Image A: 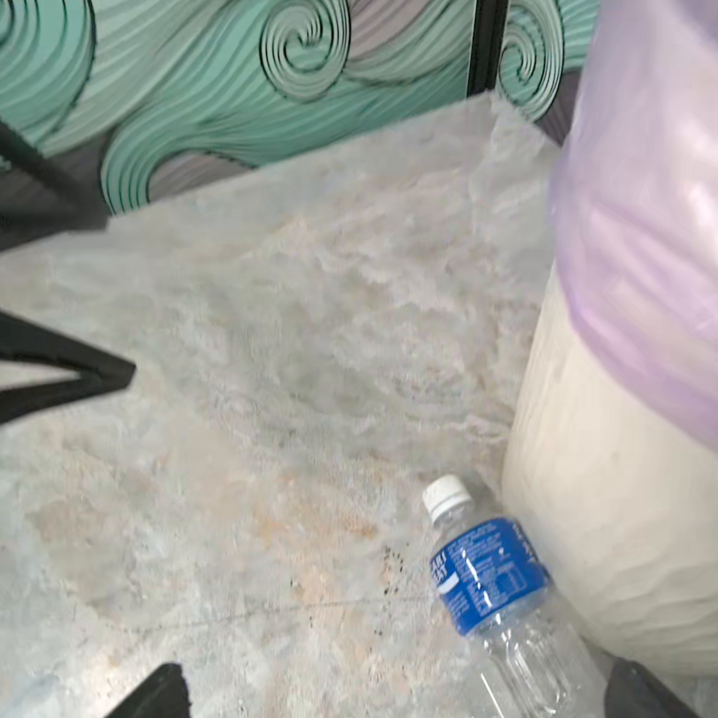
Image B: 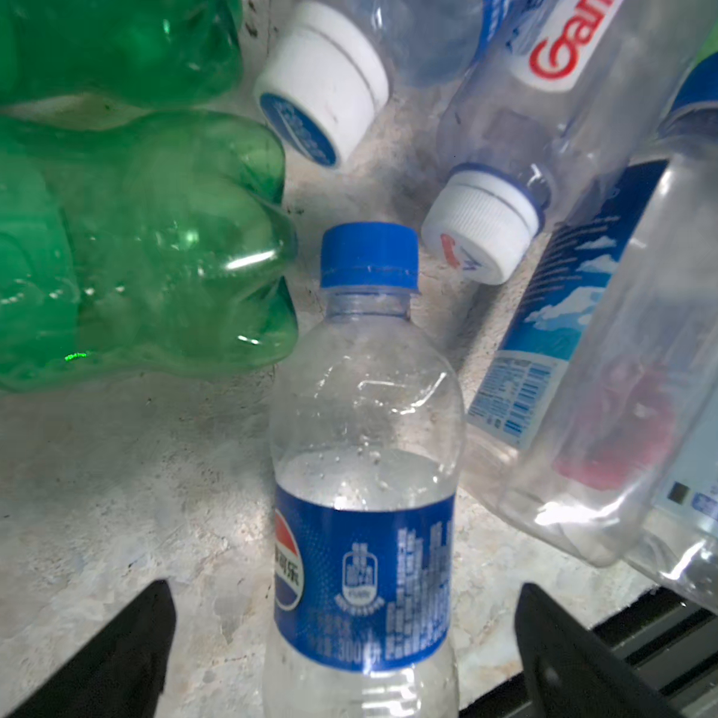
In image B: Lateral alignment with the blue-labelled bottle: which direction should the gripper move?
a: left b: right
b: right
